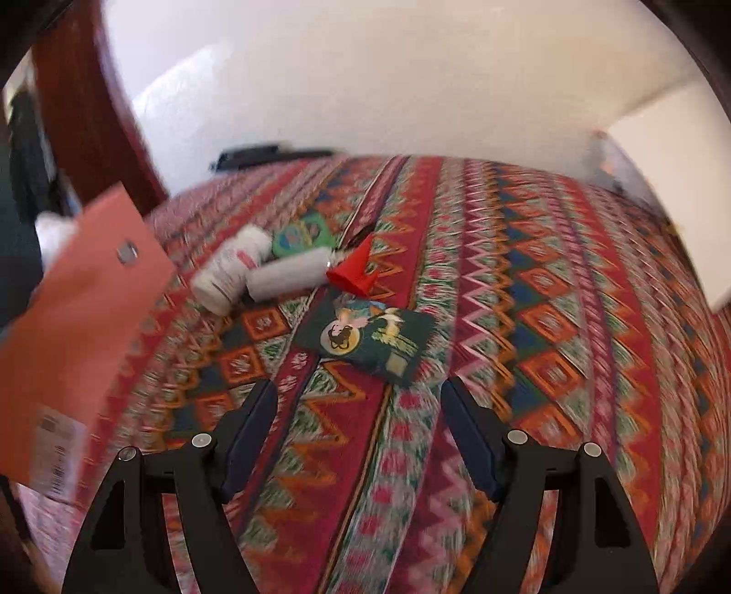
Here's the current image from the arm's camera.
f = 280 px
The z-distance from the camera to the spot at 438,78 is 34.3 cm.
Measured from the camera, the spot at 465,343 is 16.8 cm away.
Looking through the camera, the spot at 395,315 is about 17.9 cm away.
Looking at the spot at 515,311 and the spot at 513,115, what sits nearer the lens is the spot at 515,311.
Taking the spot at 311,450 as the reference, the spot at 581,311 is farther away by 2.4 cm.
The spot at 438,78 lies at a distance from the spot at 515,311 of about 43.0 cm.
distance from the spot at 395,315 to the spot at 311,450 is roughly 9.7 cm
